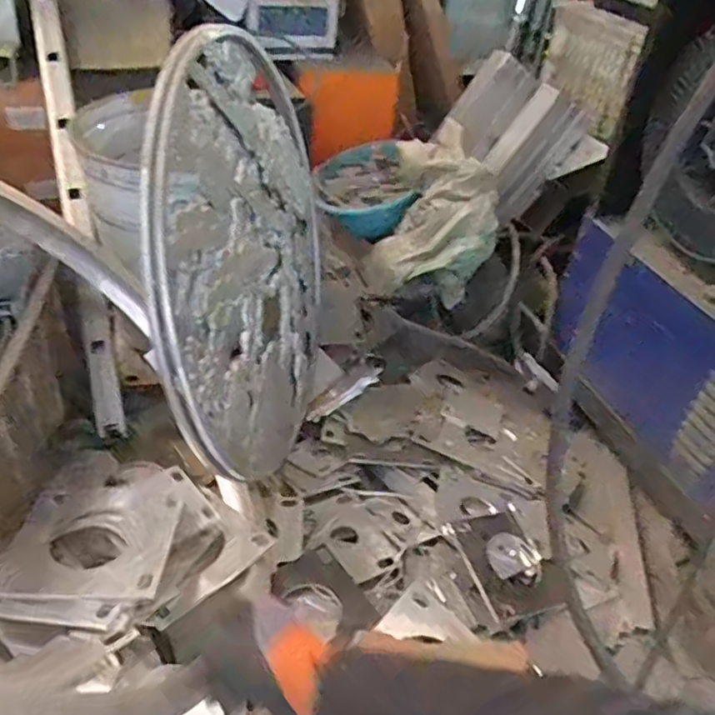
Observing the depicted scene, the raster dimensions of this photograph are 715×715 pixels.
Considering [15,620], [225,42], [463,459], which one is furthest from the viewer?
[463,459]

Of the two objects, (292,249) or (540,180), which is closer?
(292,249)

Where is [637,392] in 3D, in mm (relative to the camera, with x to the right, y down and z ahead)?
(393, 50, 911)

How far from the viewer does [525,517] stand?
0.911m

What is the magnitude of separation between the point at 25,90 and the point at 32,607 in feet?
2.963

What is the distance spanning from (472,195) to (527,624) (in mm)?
659

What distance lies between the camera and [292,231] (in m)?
1.010

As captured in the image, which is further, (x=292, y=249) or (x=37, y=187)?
(x=37, y=187)

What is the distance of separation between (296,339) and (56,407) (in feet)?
1.172

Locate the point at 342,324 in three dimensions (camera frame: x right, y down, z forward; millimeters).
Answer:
(-28, -59, 1170)

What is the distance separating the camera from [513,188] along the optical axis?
53.34 inches

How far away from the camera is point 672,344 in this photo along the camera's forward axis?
0.825 m

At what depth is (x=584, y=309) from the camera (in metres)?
1.055

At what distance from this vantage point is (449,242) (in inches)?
43.09

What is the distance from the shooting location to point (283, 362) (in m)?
0.969

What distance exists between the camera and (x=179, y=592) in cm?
72.9

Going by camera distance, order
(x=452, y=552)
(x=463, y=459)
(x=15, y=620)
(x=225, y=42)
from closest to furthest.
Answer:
(x=15, y=620)
(x=225, y=42)
(x=452, y=552)
(x=463, y=459)

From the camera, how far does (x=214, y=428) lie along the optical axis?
72.0cm

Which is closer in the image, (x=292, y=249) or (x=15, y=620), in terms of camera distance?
(x=15, y=620)

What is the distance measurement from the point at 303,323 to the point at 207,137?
402mm

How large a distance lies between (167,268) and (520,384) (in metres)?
0.697

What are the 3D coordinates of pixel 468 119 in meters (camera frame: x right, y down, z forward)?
(0.259, -0.553, 1.508)

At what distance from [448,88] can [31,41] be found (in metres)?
0.943
